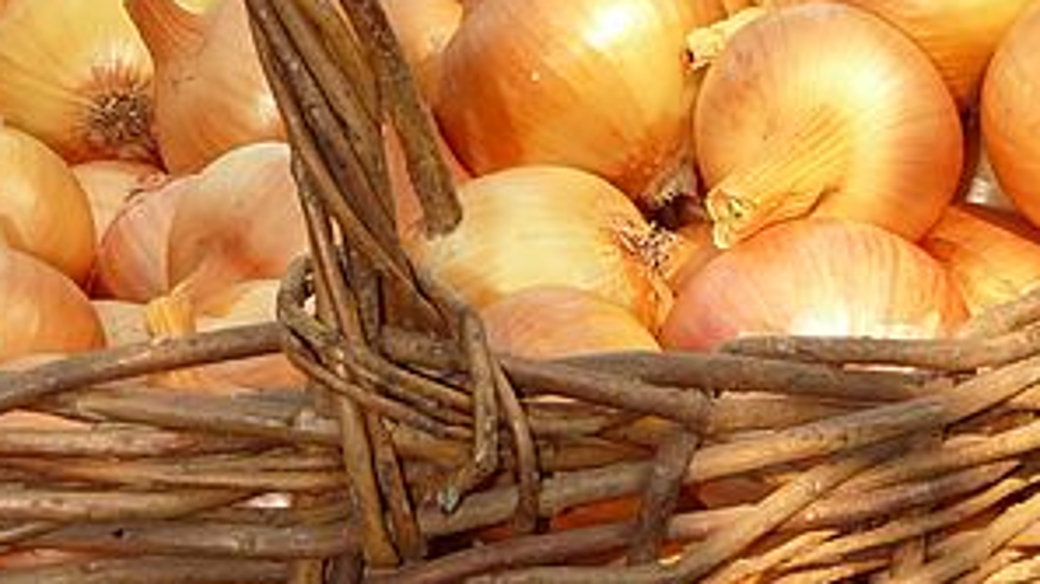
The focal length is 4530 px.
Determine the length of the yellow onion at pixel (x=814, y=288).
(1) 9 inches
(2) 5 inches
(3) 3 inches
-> 3
